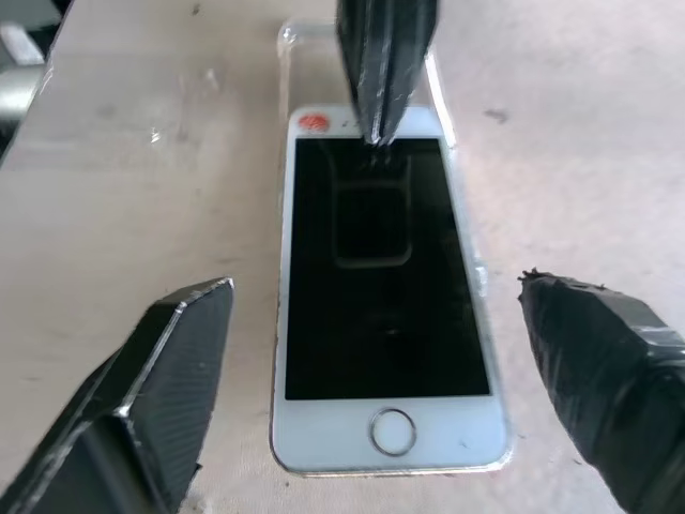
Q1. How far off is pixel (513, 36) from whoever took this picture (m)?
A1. 0.194 metres from the camera.

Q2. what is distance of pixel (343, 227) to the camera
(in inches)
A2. That's 5.6 inches.

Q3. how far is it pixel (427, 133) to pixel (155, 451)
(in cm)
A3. Roughly 14.2 centimetres.

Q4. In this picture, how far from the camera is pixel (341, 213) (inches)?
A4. 5.7 inches or so.

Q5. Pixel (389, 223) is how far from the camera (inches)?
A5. Roughly 5.7 inches.

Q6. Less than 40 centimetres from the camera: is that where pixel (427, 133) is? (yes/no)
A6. Yes.

